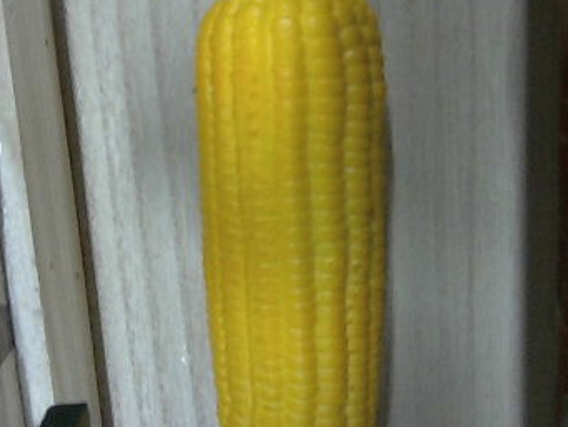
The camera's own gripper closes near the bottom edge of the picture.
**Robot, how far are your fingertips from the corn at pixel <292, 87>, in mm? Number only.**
74

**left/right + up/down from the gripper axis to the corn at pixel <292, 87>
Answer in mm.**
left by 5 / up by 67

